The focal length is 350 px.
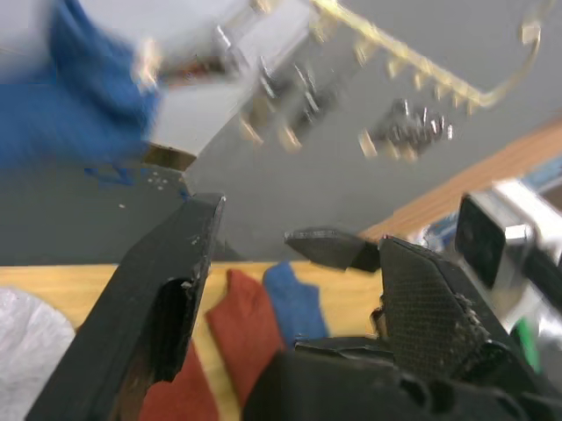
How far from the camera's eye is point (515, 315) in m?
0.163

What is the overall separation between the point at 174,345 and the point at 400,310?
2.04 inches

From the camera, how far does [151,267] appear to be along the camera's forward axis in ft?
0.203

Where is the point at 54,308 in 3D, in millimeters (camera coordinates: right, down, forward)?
(-160, 70, 243)

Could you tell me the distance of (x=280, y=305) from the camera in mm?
373

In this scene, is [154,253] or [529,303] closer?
[154,253]

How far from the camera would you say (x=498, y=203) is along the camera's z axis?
0.470 feet

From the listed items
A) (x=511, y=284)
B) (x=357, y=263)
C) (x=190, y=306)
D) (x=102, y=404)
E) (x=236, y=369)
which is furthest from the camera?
(x=236, y=369)

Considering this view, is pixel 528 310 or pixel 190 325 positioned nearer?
pixel 190 325

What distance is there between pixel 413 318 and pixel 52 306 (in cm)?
25.6

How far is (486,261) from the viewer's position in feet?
0.491

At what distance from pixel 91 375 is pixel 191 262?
0.025m

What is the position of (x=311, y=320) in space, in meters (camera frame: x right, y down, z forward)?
(0.036, 0.126, 0.390)

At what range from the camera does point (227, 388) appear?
0.282m

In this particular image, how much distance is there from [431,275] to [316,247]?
12.9 centimetres

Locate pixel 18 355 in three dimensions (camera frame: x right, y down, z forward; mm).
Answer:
(-163, 91, 213)

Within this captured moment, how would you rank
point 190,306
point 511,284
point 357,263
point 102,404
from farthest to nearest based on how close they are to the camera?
1. point 357,263
2. point 511,284
3. point 190,306
4. point 102,404

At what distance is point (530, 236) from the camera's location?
0.132 metres

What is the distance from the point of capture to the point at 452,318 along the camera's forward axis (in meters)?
0.068

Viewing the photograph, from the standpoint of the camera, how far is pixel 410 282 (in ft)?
0.271

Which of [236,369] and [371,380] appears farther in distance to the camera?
[236,369]

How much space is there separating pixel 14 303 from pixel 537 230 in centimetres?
29.7

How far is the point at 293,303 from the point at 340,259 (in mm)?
195
